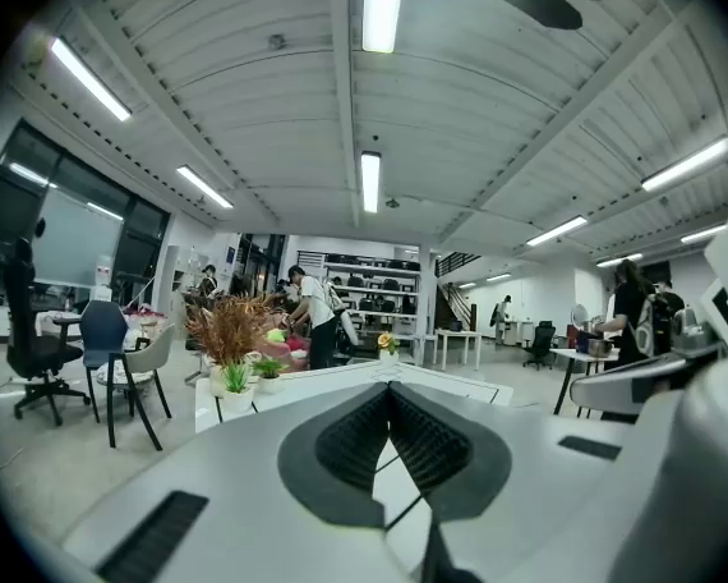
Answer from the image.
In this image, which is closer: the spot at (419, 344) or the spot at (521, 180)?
the spot at (521, 180)
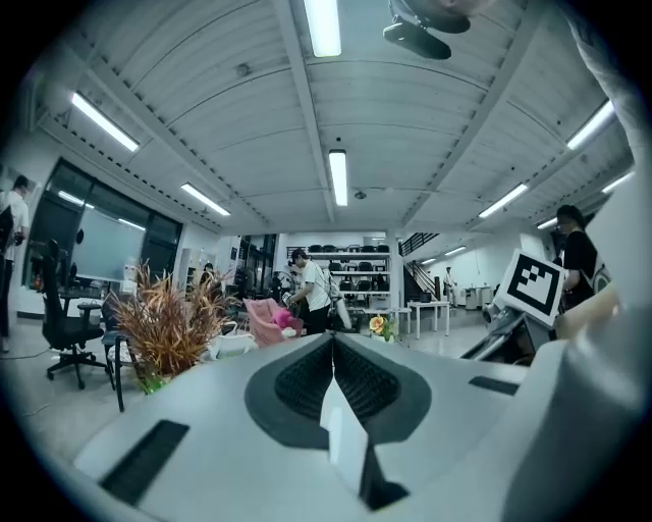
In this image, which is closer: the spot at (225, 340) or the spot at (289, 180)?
the spot at (225, 340)
